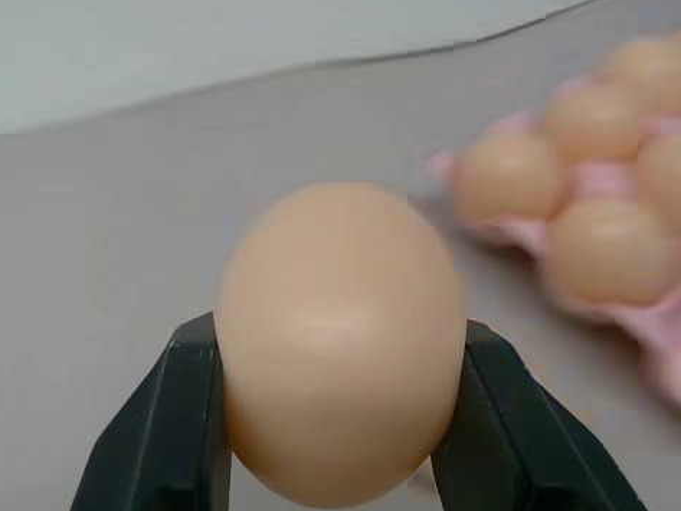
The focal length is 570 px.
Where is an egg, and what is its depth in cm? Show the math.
Location: (341, 324)
Opposite edges: (222, 358), (465, 330)
Apparent size = √((465 - 222)² + (358 - 330)²) = 245 px
Real size ≈ 3.4 cm
Depth = focal length × real size / apparent size = 570 × 3.4 / 245 = 7.9 cm
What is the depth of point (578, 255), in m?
0.180
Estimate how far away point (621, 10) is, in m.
0.341
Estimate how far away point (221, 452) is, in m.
0.073
